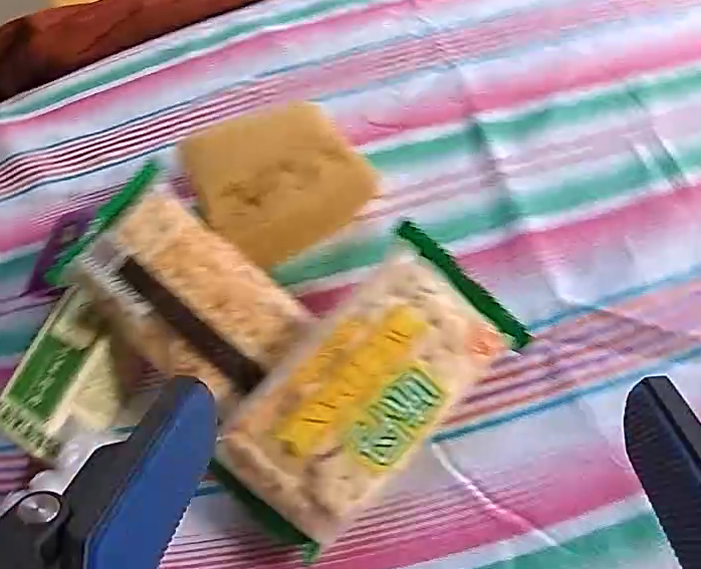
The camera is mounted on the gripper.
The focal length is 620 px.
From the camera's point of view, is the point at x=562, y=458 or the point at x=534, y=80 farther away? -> the point at x=534, y=80
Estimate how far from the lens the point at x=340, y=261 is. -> around 24.7 centimeters
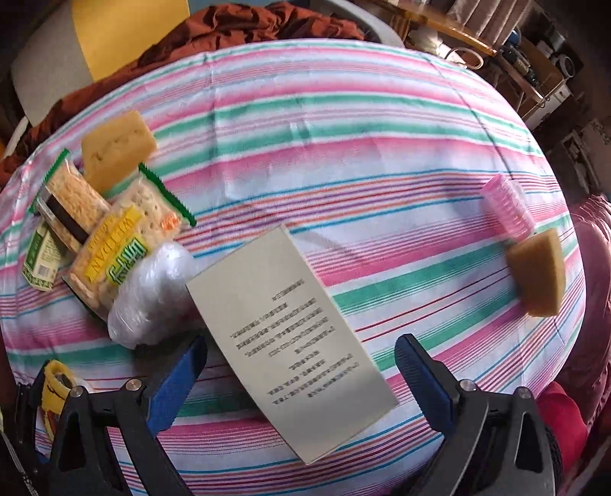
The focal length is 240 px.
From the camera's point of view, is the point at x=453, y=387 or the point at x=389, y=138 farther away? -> the point at x=389, y=138
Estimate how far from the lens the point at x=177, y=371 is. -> around 7.8 centimeters
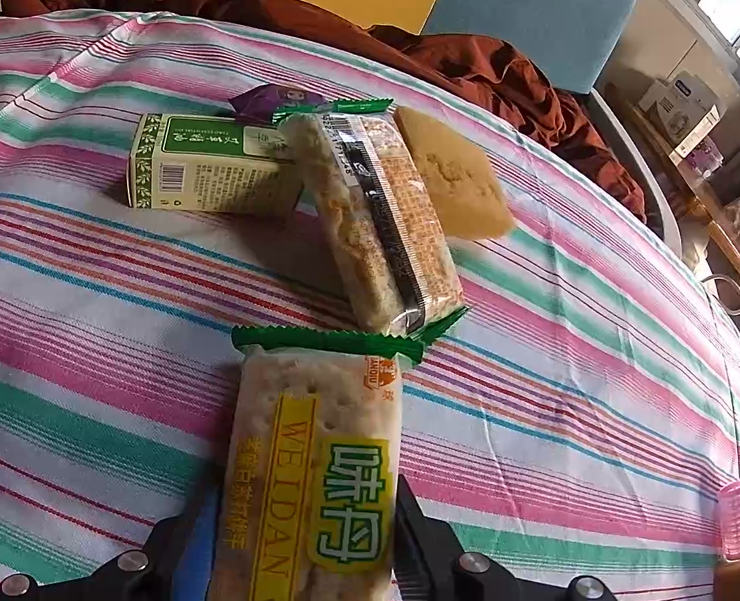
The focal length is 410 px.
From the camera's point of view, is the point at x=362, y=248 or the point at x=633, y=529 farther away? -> the point at x=633, y=529
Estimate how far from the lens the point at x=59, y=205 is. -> around 13.4 centimeters
